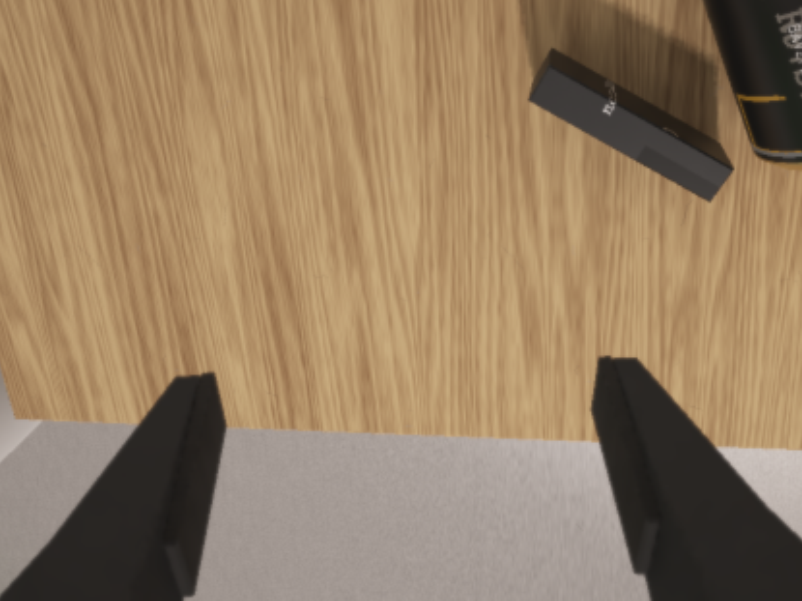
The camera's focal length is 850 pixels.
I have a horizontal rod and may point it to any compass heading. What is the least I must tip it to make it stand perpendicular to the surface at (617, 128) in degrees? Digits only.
90
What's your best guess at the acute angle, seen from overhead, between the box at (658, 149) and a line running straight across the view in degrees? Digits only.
27
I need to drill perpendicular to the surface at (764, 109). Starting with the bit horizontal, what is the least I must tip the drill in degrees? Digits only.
31
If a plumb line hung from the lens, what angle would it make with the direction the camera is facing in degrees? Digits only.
28
